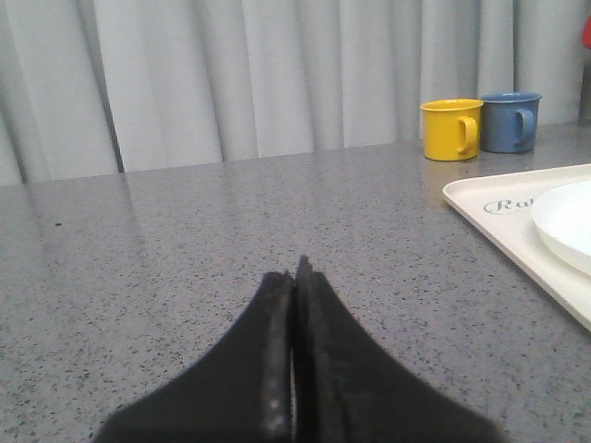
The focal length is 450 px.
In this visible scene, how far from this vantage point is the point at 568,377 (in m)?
0.218

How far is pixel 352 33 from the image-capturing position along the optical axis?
25.63 inches

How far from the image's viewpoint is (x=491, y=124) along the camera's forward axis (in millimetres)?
586

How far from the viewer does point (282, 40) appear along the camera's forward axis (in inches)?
25.38

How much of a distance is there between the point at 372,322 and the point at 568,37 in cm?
61.8

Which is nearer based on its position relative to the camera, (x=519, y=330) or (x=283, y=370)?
(x=283, y=370)

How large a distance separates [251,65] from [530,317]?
51.1 cm

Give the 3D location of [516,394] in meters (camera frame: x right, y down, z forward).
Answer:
(0.102, 0.090, 0.212)

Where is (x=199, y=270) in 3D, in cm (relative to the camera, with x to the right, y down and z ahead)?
(-7.8, 5.6, 36.3)

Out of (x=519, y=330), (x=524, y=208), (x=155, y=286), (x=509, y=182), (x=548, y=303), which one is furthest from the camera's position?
(x=509, y=182)

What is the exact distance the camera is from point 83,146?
67.8 cm

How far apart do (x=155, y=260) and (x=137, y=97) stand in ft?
1.150

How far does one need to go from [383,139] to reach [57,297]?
1.688ft

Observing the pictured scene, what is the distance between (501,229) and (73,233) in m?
0.414

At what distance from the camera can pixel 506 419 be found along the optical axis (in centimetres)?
20.0

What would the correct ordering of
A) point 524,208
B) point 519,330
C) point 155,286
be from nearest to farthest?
1. point 519,330
2. point 155,286
3. point 524,208

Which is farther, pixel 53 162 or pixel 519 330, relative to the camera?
pixel 53 162

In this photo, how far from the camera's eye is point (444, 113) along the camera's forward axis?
562 mm

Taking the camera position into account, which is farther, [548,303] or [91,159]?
[91,159]

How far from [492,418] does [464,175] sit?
362 millimetres

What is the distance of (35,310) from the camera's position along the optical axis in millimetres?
332

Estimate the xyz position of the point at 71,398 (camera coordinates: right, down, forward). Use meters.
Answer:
(-0.118, 0.104, 0.241)

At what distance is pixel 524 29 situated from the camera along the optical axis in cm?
69.1
